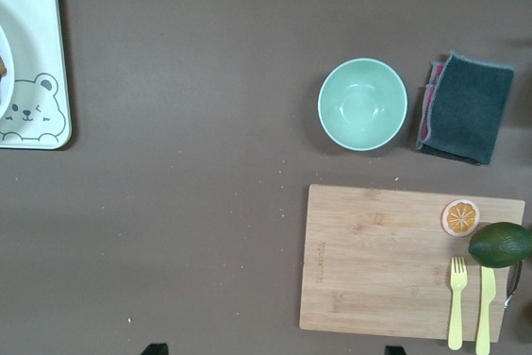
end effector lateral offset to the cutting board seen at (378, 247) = right: 13.1 centimetres
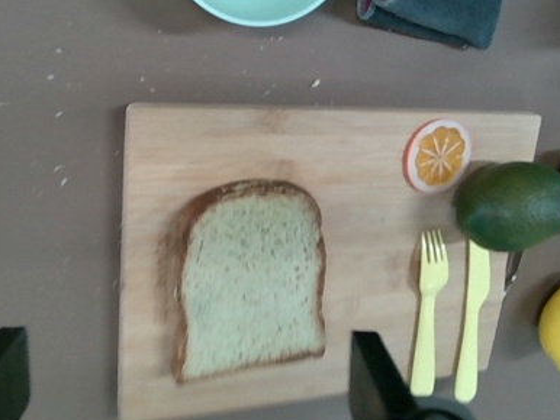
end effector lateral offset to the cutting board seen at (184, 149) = left: 1.8 centimetres
